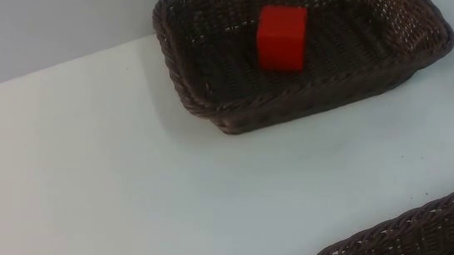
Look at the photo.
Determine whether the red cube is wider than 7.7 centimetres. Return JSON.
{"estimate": false}
